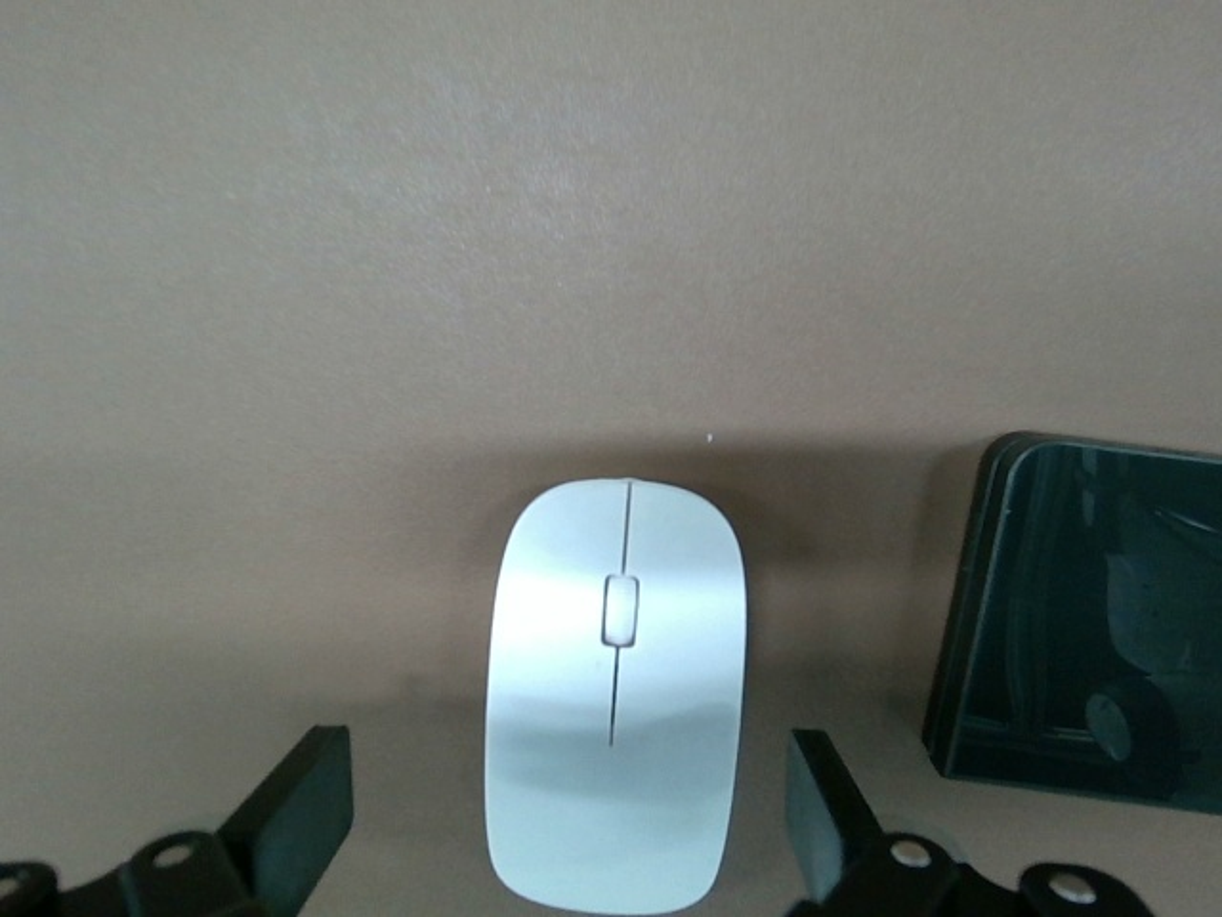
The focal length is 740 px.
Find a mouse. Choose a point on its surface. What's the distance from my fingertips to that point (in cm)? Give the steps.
Where the fingertips would meet: at (570, 746), depth: about 16.4 cm
Mouse: at (617, 654), depth: about 16.8 cm
Ahead = object depth - fingertip depth = 16.8 - 16.4 = 0.4 cm
Right of the fingertips: about 1.0 cm
Down from the fingertips: about -2.0 cm
Straight-line distance = sqrt(ahead^2 + right^2 + down^2) = sqrt(0.4^2 + 1.0^2 + (-2.0)^2) = 2.3 cm
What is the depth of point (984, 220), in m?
0.166
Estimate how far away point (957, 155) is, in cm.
16.4
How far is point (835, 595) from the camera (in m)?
0.183
